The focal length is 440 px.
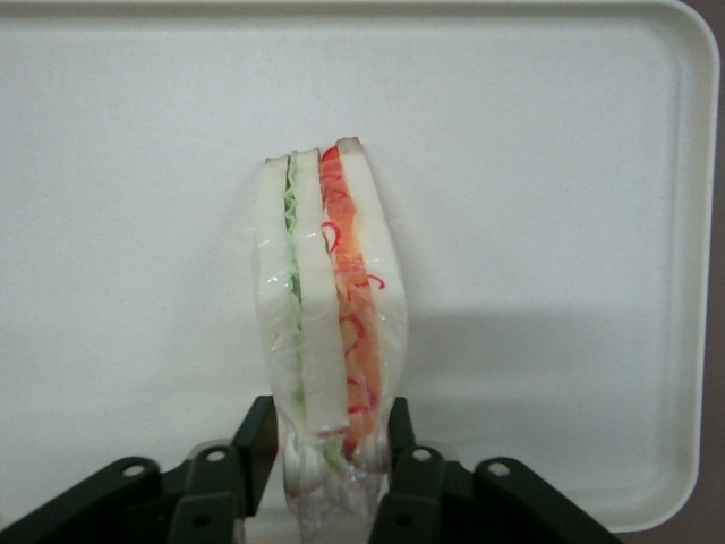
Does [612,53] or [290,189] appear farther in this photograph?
[612,53]

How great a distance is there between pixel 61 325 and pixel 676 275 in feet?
1.017

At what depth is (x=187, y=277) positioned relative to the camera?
0.699 ft

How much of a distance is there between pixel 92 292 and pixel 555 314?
0.230m

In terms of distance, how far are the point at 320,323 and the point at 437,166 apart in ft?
0.383

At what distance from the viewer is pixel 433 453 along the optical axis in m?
0.117

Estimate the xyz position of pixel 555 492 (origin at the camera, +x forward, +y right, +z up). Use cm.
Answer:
(10.0, 4.4, -4.9)

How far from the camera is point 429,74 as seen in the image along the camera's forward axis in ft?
0.690

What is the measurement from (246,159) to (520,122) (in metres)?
0.134

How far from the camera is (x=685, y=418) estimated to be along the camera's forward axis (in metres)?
0.234

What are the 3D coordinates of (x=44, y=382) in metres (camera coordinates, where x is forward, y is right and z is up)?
(0.213, -0.157, -0.051)

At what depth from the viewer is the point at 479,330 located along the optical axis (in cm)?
22.3

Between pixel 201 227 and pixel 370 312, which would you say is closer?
pixel 370 312

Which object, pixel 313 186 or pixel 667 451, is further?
pixel 667 451

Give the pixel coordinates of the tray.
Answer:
(545,170)

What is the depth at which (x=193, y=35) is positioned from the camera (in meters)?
0.203

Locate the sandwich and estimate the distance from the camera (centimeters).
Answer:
(329, 305), 13.5 centimeters

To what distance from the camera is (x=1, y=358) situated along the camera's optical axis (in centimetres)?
21.1

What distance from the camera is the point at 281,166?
196 millimetres
